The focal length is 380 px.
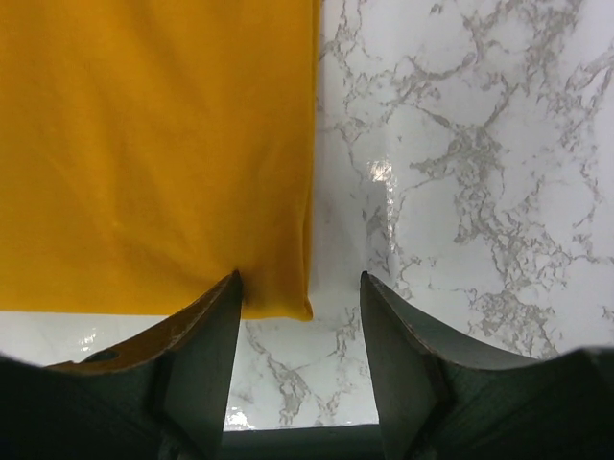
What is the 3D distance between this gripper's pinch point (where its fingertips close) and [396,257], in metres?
0.040

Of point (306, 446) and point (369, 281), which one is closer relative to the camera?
point (369, 281)

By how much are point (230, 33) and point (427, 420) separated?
0.431 feet

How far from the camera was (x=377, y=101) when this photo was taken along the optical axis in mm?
139

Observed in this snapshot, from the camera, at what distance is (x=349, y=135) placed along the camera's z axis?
0.142m

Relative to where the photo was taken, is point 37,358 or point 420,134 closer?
point 420,134

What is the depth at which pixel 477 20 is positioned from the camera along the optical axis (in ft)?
0.433

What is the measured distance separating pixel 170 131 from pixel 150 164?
15 millimetres

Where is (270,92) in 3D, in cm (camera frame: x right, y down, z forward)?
(-1.3, -5.0, 13.5)

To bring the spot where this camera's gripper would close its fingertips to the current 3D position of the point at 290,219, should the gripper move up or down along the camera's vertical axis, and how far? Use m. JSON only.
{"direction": "up", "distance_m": 0.025}

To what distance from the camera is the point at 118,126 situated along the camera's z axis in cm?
14.0

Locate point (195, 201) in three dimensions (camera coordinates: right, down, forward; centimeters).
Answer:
(-4.2, -1.1, 14.4)

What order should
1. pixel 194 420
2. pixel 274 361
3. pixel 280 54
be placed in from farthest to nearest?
pixel 274 361, pixel 280 54, pixel 194 420

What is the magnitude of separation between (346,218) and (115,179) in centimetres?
9.1

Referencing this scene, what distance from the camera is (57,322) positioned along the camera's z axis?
162mm

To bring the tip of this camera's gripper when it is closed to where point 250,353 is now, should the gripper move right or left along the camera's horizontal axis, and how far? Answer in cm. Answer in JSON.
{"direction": "left", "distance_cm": 2.2}

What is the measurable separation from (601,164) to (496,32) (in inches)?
2.51

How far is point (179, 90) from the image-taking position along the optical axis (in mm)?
137

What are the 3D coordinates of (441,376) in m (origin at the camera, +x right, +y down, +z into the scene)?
(0.023, 0.024, 0.062)

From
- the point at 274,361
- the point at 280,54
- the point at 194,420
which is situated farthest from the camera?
the point at 274,361

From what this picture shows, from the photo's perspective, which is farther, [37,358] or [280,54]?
[37,358]

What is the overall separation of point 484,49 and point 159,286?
0.499ft

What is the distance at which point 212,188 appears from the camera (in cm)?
14.3

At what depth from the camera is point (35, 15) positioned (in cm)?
13.1

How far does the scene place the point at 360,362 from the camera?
0.526 feet

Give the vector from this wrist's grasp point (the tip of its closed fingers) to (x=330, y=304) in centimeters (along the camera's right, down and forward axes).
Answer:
(1.2, 1.0, 0.7)

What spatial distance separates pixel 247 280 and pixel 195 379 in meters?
0.067
